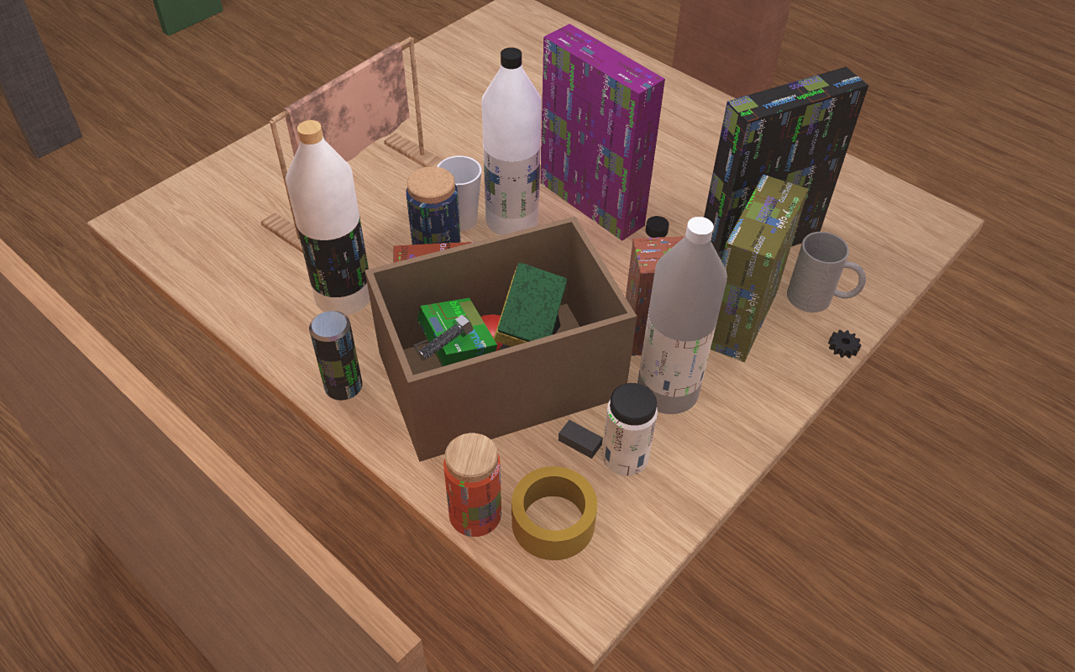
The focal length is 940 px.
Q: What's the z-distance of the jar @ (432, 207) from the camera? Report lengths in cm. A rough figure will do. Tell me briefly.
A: About 137 centimeters from the camera.
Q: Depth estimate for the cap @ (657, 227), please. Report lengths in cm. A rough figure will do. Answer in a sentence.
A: That's 152 centimeters.
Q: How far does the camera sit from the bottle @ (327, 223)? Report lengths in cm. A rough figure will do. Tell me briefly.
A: Around 126 centimeters.
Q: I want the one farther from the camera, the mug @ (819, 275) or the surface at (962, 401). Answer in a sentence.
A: I'd go with the surface at (962, 401).
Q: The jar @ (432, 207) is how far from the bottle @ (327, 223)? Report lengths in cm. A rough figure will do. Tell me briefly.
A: Close to 17 centimeters.
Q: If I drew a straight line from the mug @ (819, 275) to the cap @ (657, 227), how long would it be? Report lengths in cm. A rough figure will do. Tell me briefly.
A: roughly 28 centimeters
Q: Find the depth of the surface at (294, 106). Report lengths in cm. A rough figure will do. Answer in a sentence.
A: The camera is 134 centimeters from the surface at (294, 106).
